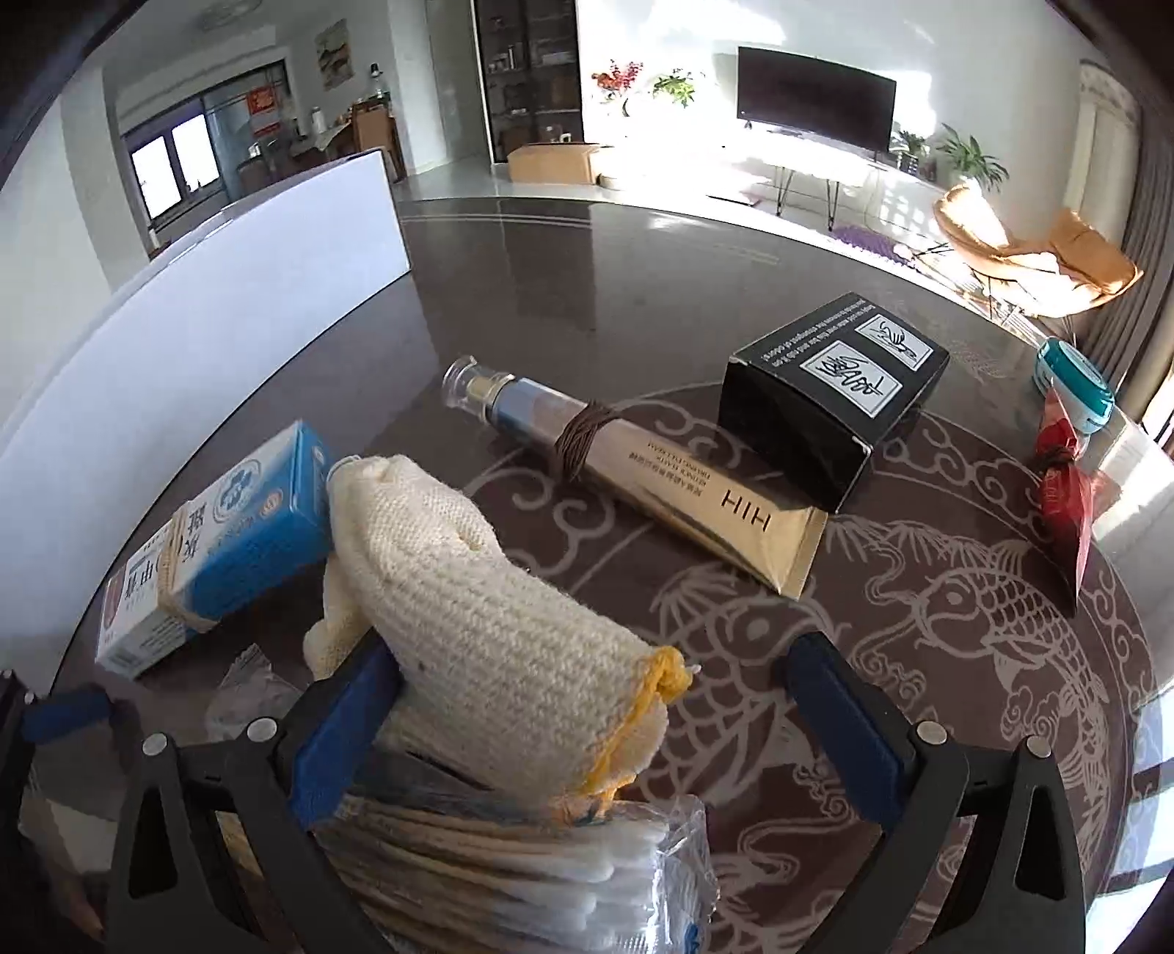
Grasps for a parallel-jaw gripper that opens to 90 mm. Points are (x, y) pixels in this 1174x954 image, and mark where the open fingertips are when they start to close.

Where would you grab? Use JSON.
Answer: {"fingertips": [[550, 524], [628, 412]]}

